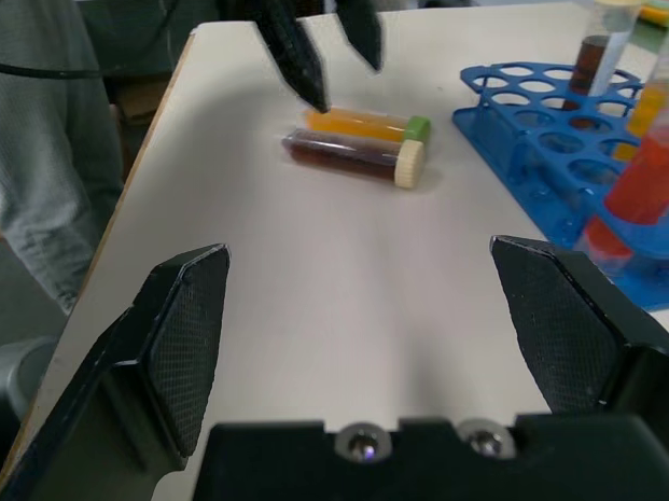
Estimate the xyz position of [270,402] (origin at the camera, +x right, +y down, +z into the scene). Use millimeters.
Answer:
(-29, 70, 195)

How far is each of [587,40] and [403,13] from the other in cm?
41.3

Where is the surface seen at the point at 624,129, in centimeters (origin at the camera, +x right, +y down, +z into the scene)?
(19.0, -7.9, 28.1)

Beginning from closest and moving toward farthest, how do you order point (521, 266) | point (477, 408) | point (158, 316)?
1. point (158, 316)
2. point (521, 266)
3. point (477, 408)

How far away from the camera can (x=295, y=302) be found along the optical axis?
238 mm

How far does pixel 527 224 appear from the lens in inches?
11.20

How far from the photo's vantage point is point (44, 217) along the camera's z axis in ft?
2.289

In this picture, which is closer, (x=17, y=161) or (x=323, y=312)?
(x=323, y=312)

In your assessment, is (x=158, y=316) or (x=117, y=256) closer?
(x=158, y=316)

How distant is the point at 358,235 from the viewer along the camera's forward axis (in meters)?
0.280

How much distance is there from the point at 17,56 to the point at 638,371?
770mm

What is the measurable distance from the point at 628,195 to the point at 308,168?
0.213 metres

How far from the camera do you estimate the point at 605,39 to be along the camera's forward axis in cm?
30.0

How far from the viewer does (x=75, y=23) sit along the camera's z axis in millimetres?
681

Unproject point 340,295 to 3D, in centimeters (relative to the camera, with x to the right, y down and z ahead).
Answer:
(0.4, 2.6, 24.1)

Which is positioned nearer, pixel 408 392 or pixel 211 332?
pixel 211 332

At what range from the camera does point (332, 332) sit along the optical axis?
22.2 cm

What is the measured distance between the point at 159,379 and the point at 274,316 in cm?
16.8

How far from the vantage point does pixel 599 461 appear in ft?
0.157

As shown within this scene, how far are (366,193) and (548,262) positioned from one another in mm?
236

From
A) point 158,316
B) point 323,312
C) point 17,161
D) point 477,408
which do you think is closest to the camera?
point 158,316

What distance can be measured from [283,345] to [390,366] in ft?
0.179

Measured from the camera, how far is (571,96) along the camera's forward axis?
1.072 ft
